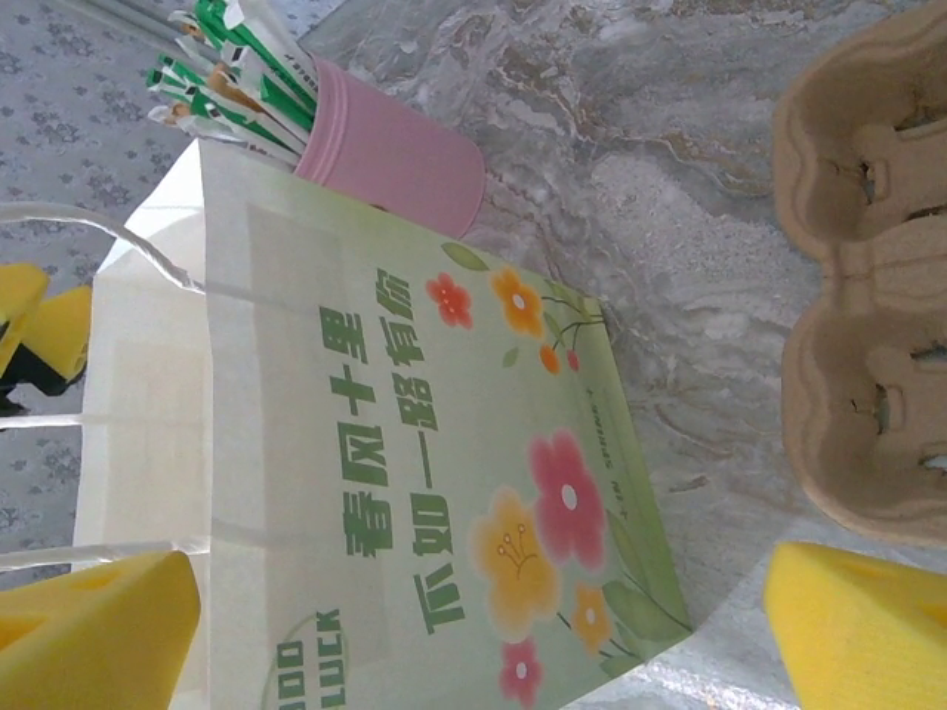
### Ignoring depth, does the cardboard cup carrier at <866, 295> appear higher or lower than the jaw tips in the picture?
The cardboard cup carrier at <866, 295> is higher in the picture.

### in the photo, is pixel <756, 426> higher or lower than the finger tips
In the photo, pixel <756, 426> appears higher than the finger tips.

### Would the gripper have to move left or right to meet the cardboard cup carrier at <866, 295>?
Compared with the jaws, the cardboard cup carrier at <866, 295> is off to the right.

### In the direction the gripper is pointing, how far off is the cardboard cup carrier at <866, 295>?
The cardboard cup carrier at <866, 295> lies ahead of the gripper tips, along the gripper axis, by 15.9cm.

